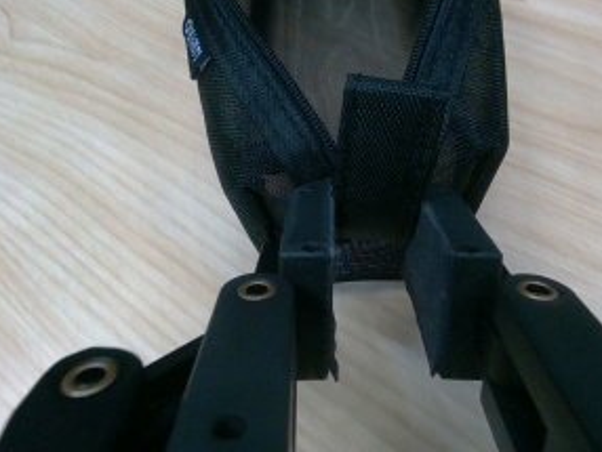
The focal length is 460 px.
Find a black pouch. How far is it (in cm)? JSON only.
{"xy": [346, 51], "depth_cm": 20.9}
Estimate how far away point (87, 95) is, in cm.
21.4
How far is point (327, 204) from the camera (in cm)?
8.7
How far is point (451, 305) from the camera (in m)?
0.077
